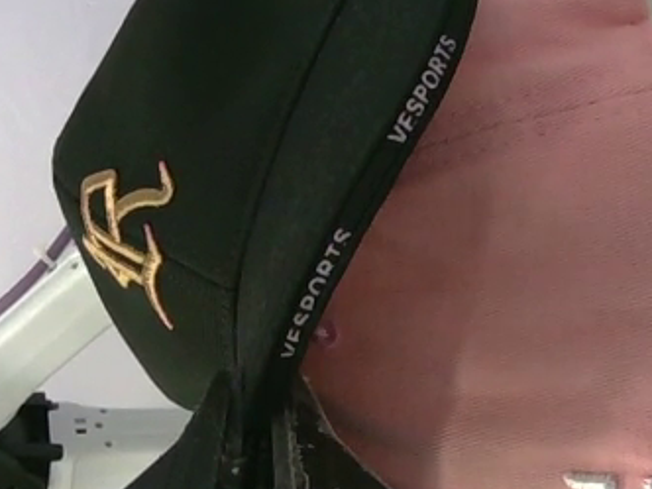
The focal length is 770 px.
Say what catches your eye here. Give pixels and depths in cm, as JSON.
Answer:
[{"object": "pink cap", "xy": [615, 325], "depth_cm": 15.6}, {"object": "brim", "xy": [266, 383], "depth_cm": 11.4}]

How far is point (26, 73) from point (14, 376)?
1.366ft

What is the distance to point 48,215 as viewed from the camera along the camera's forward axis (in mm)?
835

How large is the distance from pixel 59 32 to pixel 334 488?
0.786 m

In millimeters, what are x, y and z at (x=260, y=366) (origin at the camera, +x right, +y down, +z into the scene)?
(-10, 18, 115)

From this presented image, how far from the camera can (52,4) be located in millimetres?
767

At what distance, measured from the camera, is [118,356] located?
915 mm

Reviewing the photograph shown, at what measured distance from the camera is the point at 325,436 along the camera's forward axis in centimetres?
10.1

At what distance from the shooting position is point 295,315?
11.5cm

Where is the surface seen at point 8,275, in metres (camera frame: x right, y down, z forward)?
(-0.359, 0.035, 0.844)

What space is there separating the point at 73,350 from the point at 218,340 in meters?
0.376

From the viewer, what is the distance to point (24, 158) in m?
0.807

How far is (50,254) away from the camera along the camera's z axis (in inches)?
18.66

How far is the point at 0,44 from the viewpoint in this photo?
0.765m
